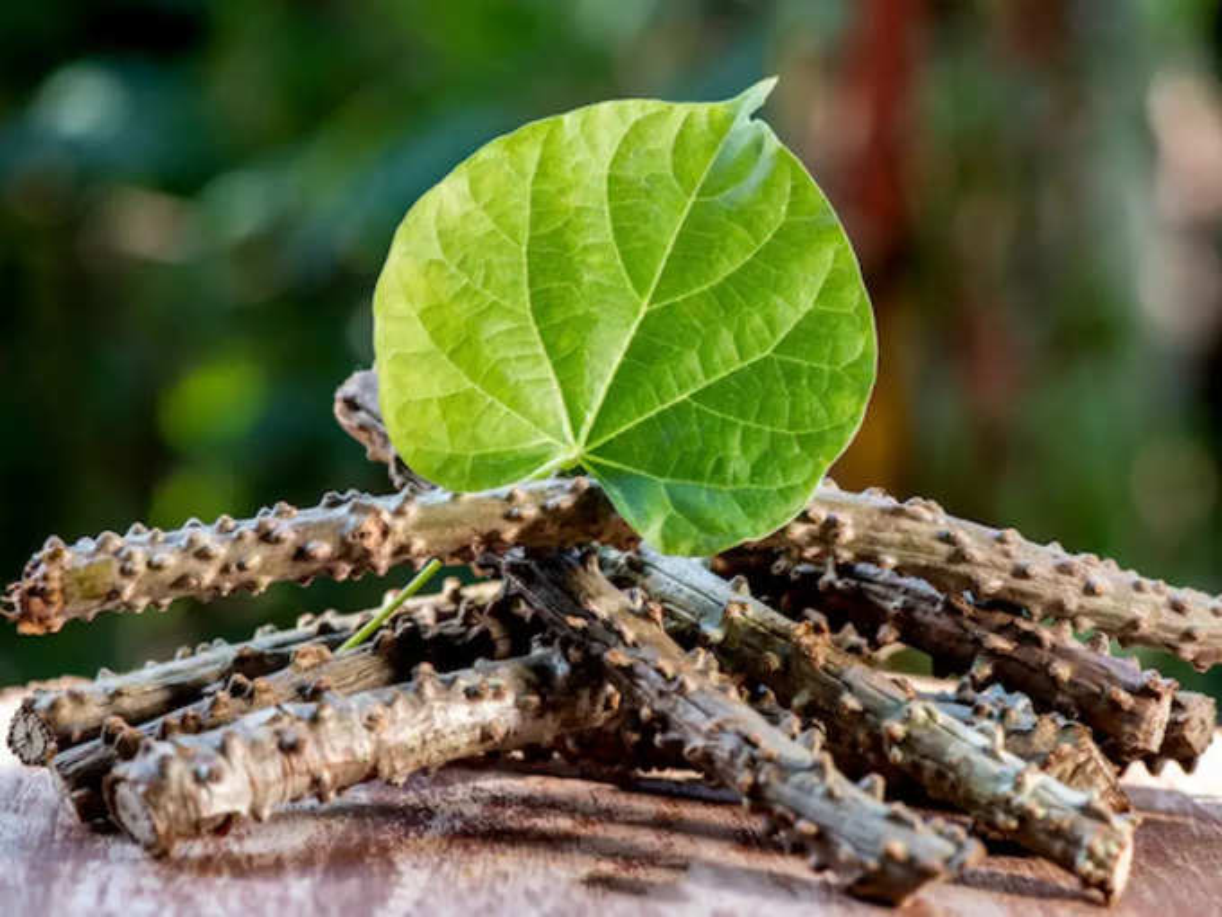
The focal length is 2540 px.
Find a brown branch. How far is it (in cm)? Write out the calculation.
Location: (349, 743)
Edges: (108, 804), (604, 682)
Size in the image = √((604 - 108)² + (804 - 682)²) = 511 px
True size ≈ 7.6 cm
Depth = focal length · true size / size in the image = 2540 · 7.6 / 511 = 37.8 cm
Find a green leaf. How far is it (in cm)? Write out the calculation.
Location: (629, 320)
Edges: (378, 288), (874, 349)
Size in the image = √((874 - 378)² + (349 - 288)²) = 500 px
True size ≈ 7.8 cm
Depth = focal length · true size / size in the image = 2540 · 7.8 / 500 = 39.6 cm
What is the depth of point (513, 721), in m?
0.395
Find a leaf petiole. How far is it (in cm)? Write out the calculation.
Location: (392, 605)
Edges: (340, 651), (439, 561)
Size in the image = √((439 - 340)² + (651 - 561)²) = 134 px
True size ≈ 2.1 cm
Depth = focal length · true size / size in the image = 2540 · 2.1 / 134 = 39.8 cm
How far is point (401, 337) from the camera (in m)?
0.394
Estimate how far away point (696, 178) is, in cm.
39.3
